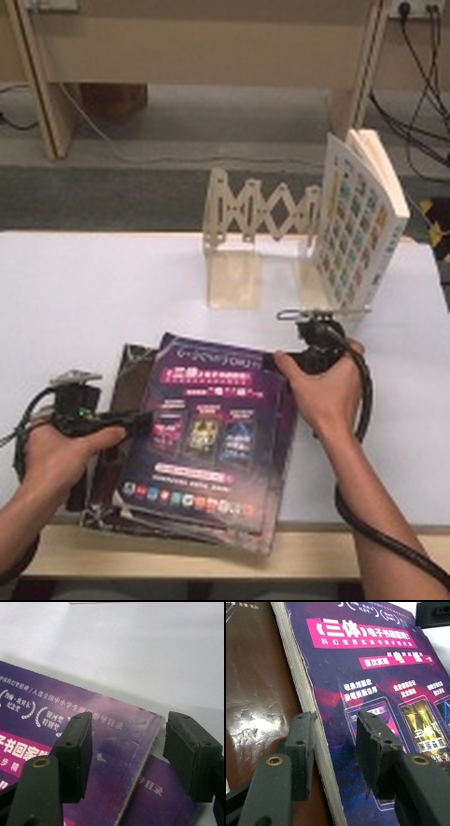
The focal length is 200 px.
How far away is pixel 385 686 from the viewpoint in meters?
0.152

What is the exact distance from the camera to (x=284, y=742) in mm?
105

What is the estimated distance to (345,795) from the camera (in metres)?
0.090

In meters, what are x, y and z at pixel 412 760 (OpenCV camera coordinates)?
(0.025, 0.016, 0.071)

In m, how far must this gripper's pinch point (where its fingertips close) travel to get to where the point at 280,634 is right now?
0.070

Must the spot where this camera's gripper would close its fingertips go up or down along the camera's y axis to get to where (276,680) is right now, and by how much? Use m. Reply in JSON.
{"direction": "up", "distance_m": 0.029}

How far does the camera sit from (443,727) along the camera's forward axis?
177 millimetres

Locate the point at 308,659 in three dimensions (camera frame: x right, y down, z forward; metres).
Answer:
(-0.016, -0.029, 0.107)

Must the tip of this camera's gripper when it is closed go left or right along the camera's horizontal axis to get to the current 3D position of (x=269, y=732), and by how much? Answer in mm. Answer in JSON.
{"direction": "left", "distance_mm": 35}

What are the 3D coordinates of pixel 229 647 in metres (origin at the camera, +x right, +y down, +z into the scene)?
(-0.064, -0.039, 0.112)

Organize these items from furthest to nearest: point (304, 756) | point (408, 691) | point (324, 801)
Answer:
1. point (408, 691)
2. point (324, 801)
3. point (304, 756)

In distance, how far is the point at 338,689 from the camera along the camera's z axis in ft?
0.373

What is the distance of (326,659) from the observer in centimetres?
11.9

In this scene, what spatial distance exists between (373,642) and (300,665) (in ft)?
0.295

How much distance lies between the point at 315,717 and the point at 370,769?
0.034 metres

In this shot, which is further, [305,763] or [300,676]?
[300,676]

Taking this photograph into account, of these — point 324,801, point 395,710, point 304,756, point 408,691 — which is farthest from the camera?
point 408,691

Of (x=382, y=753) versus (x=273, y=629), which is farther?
(x=273, y=629)

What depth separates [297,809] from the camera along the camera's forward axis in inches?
3.72

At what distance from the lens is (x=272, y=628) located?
0.454ft

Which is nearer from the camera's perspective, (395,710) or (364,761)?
(364,761)

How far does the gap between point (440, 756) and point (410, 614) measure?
17.4 cm

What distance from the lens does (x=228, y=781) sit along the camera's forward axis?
0.085 metres

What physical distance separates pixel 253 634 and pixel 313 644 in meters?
0.043

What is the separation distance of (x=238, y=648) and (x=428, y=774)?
11.7cm

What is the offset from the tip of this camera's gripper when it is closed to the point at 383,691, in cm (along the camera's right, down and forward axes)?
(3.3, -2.3, 3.2)

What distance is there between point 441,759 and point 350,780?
9.1 centimetres
